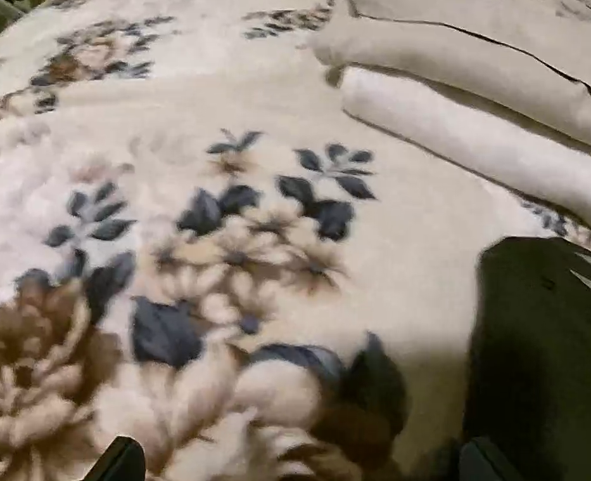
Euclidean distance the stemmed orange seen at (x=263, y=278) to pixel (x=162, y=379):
Stemmed orange not found
